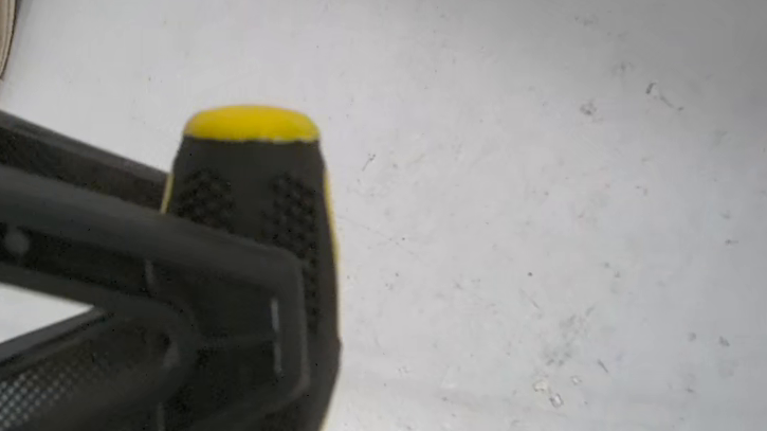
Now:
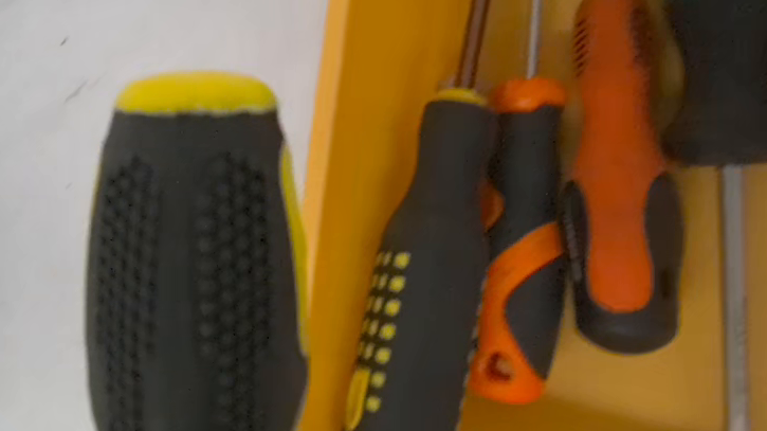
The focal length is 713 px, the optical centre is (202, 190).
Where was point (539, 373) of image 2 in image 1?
out of view
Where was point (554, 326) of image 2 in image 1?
out of view
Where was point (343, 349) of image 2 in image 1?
out of view
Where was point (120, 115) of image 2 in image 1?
moved
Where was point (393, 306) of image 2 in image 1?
out of view
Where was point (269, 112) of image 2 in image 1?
moved
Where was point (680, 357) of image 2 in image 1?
out of view
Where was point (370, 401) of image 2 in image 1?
out of view
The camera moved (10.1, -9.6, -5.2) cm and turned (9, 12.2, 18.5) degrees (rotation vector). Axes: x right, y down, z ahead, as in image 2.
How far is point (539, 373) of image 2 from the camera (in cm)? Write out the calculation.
In image 1: out of view, so can't triangulate
Depth by eye ≈ 18.1 cm
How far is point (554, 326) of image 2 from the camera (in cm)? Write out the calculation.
In image 1: out of view, so can't triangulate
Depth by eye ≈ 18.0 cm
